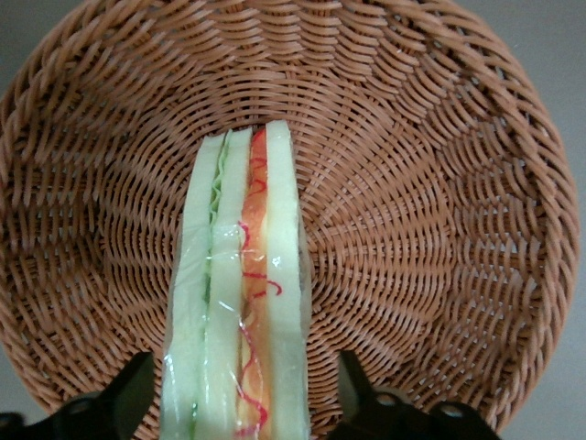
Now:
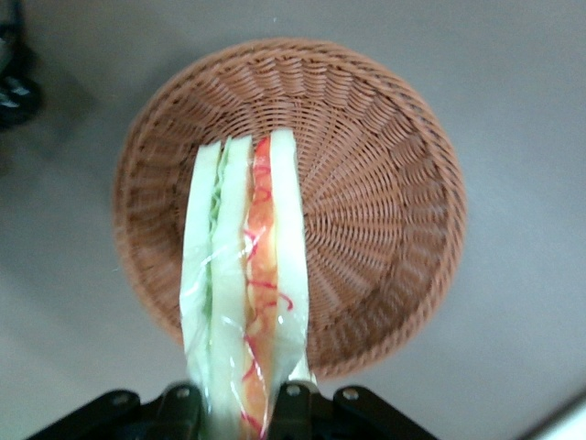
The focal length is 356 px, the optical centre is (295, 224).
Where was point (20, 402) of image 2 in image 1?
out of view
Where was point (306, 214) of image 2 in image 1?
[304, 250]
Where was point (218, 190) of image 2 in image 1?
moved
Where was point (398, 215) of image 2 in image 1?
[447, 252]
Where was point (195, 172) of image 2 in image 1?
moved
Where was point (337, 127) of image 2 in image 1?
[354, 112]
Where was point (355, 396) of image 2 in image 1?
on the gripper
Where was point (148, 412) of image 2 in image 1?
on the gripper
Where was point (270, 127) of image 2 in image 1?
[246, 111]
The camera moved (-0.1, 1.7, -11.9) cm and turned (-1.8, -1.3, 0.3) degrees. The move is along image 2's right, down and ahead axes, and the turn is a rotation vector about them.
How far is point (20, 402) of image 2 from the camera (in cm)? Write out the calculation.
Match in image 1: out of view, so can't triangulate
Depth by eye ≈ 41.9 cm
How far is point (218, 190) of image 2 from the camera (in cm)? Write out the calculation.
Match in image 1: it moved, so can't triangulate
Depth by eye ≈ 16.1 cm
